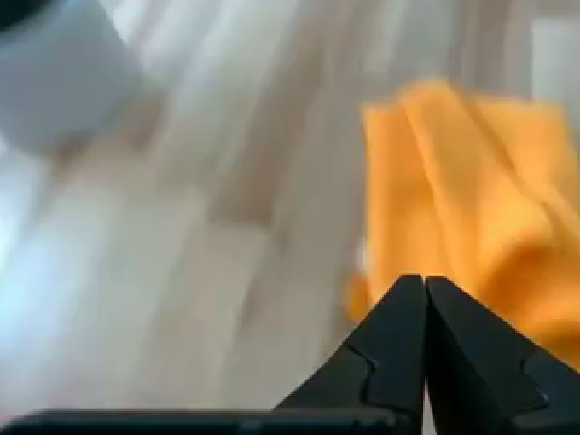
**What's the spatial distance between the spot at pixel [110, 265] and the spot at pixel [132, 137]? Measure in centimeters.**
9.4

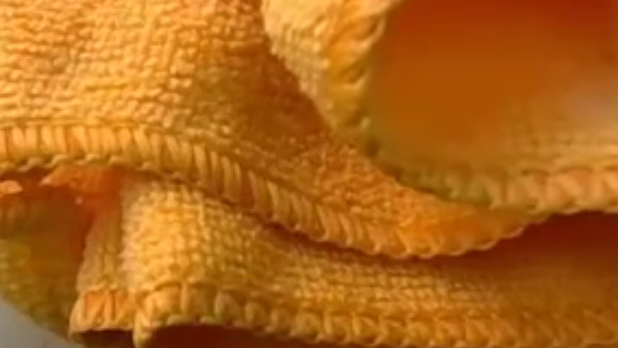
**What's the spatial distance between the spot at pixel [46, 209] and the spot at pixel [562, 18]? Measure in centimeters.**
6.0

